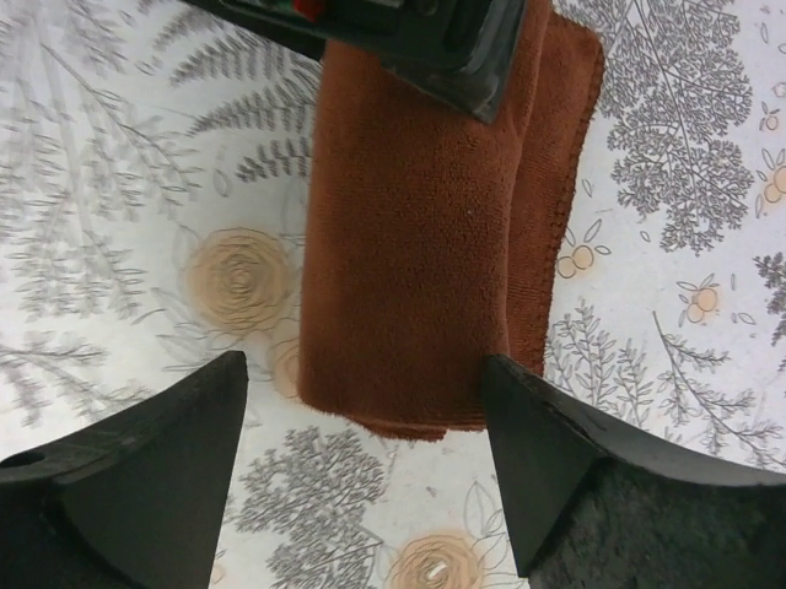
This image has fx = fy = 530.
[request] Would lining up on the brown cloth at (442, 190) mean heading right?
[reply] Yes
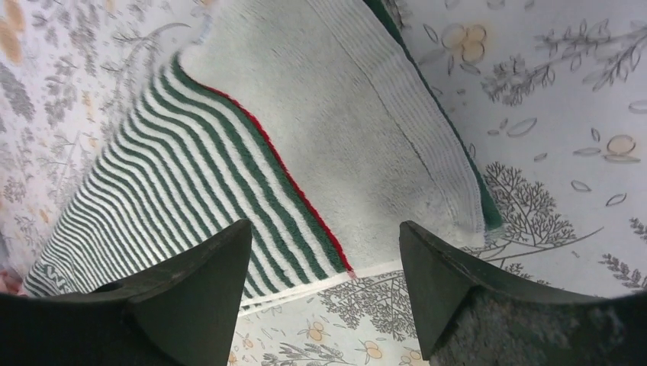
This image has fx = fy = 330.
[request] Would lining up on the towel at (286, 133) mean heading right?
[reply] No
